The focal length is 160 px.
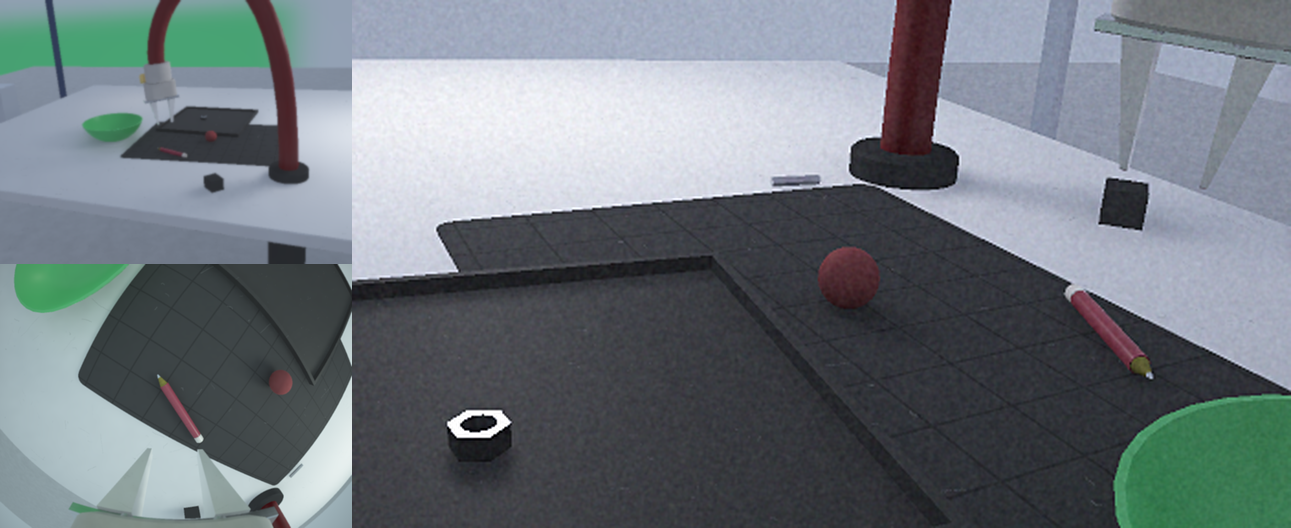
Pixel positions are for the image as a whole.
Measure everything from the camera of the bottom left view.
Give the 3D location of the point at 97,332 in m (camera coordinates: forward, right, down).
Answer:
(0.168, -0.095, -0.078)

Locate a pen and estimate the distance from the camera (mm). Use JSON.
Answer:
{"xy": [180, 409], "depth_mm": 190}

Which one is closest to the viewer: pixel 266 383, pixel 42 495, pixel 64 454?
pixel 266 383

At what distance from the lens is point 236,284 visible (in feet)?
0.50

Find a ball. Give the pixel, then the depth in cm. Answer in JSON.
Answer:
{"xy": [280, 382], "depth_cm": 16.6}

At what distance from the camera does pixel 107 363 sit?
7.03 inches

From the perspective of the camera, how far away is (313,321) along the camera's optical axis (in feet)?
0.55

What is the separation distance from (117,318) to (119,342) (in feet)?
0.09

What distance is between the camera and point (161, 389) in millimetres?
192

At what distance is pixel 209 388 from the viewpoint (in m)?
0.19

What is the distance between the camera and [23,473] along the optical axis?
39.65 inches

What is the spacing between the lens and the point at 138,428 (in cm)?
20.9

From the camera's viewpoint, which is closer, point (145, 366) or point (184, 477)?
point (145, 366)

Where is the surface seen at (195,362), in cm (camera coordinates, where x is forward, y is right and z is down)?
(18.4, 2.3, -3.9)

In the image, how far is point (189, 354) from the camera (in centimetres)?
18.1

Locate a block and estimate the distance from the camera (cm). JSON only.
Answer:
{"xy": [192, 512], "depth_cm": 25.4}

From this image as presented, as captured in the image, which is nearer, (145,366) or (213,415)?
(145,366)

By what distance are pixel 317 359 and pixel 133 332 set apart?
281mm

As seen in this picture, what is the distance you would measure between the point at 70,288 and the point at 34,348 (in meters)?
0.10

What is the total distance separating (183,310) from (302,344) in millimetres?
180
